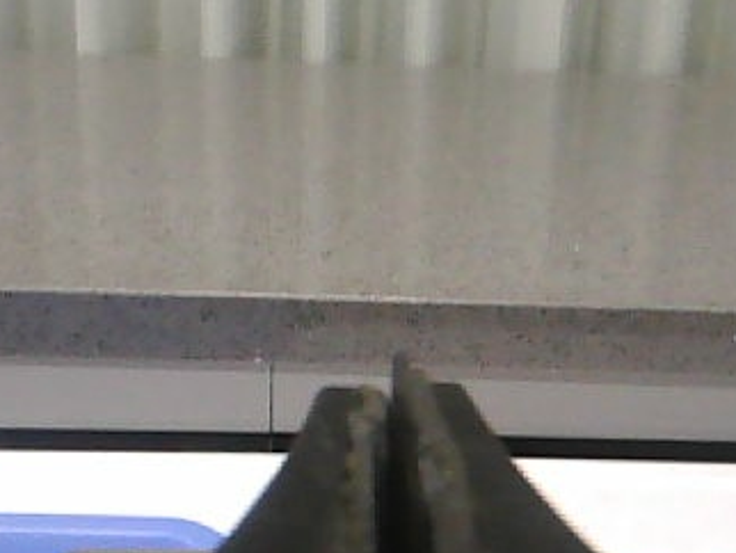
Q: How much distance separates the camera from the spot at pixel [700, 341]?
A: 59.4 cm
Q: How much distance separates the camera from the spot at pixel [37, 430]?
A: 62.3 cm
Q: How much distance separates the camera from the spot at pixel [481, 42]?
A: 111.6 cm
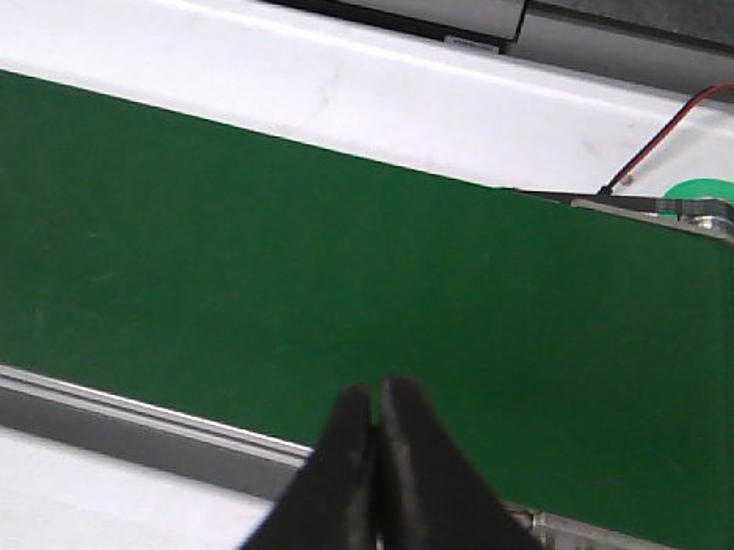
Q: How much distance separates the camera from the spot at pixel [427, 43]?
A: 52.1 cm
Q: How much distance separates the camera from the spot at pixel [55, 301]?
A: 31.3 cm
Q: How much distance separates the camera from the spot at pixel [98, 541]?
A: 32.7 cm
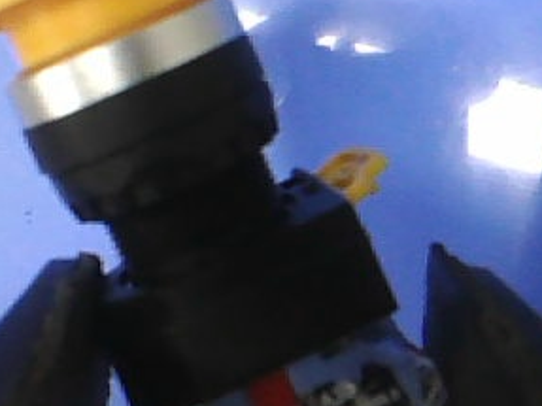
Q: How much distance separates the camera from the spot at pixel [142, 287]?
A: 11.3 cm
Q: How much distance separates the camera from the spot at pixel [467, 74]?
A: 18.1 cm
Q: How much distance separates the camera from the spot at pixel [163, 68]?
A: 10.5 cm
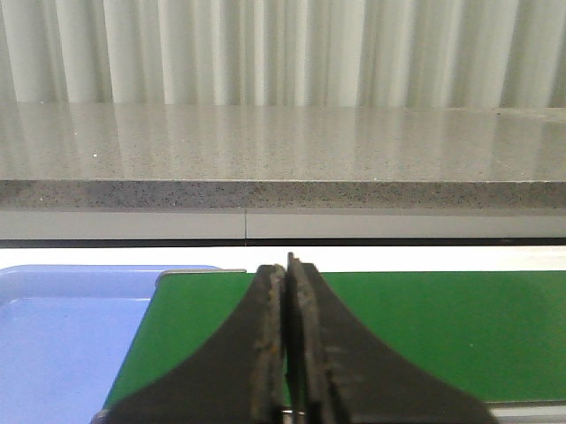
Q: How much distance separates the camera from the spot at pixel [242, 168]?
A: 60.8 cm
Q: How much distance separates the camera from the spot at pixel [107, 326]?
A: 42.4 cm
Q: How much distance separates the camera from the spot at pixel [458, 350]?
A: 29.8 cm
